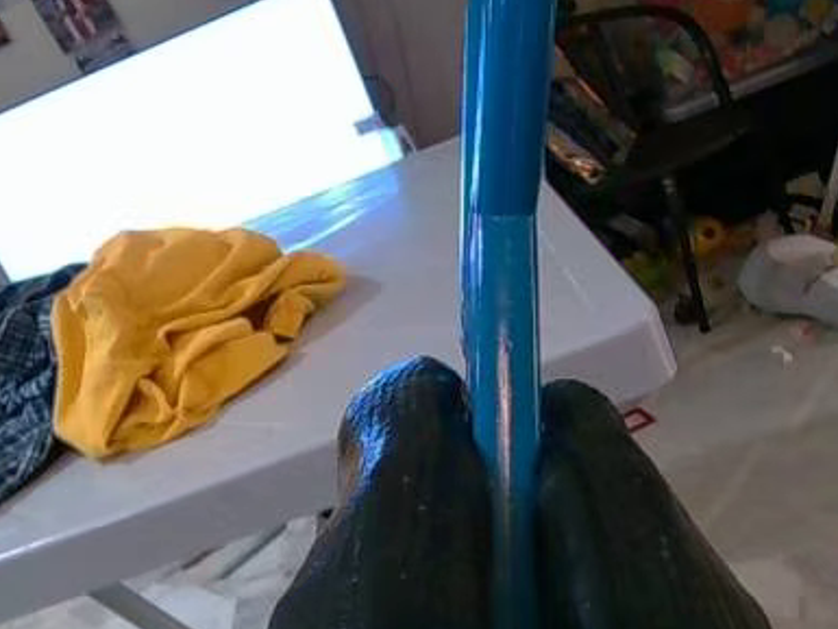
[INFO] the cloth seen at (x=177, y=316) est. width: 16.5 cm.
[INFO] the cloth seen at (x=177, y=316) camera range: 63.3 cm.
